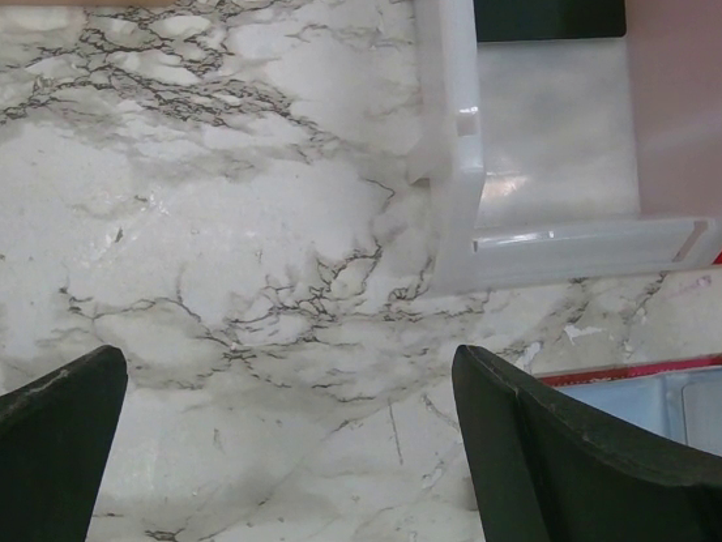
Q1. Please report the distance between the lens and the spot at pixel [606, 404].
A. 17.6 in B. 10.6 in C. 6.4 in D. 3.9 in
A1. B. 10.6 in

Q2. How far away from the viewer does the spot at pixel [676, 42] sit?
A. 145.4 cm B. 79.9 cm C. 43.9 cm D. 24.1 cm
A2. D. 24.1 cm

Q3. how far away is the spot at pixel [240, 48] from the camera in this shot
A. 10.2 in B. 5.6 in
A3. A. 10.2 in

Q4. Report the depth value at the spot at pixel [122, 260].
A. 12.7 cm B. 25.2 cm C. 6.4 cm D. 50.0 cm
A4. B. 25.2 cm

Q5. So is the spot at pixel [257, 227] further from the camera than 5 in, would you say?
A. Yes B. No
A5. A. Yes

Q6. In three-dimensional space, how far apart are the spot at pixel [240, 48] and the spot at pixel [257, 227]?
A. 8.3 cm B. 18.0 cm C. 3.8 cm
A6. A. 8.3 cm

